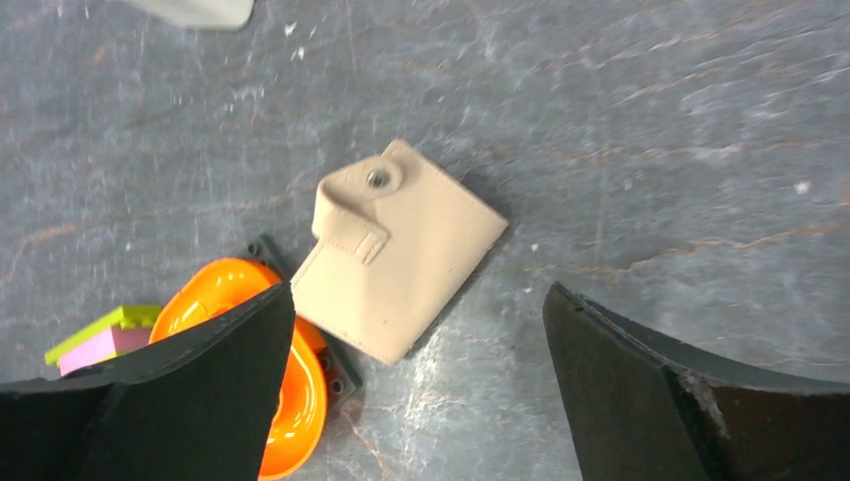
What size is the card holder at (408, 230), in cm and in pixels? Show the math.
Actual size ~ 10.5 cm
Opposite edges: (320, 326), (440, 169)
Size in the image = sqrt((440 - 320)**2 + (326 - 169)**2) = 198 px
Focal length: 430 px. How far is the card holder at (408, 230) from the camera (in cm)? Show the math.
Depth = focal length * actual size / size in the image = 430 * 10.5 / 198 = 22.8 cm
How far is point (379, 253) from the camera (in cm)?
22.5
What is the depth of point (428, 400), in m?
0.252
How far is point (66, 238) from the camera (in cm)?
40.1
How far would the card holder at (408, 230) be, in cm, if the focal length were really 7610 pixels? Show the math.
Depth = focal length * actual size / size in the image = 7610 * 10.5 / 198 = 403.6 cm
